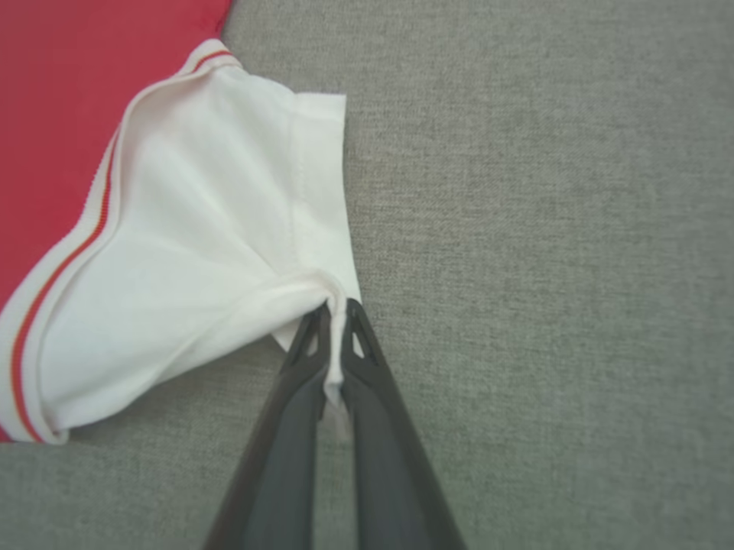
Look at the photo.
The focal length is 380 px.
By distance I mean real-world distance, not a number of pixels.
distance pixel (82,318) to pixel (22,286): 31 millimeters
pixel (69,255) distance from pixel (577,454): 162 millimeters
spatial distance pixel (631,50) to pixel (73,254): 208 millimeters
